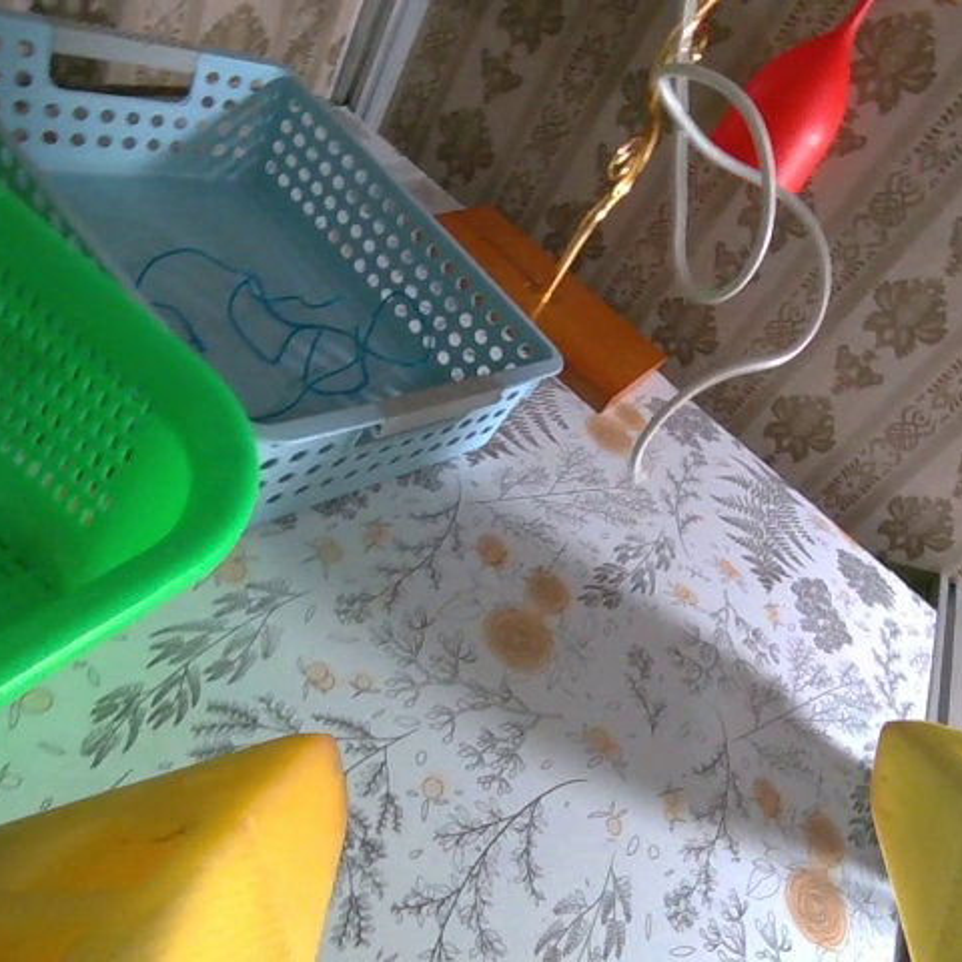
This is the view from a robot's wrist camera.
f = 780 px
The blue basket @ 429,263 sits 43.7 centimetres from the gripper's fingertips.
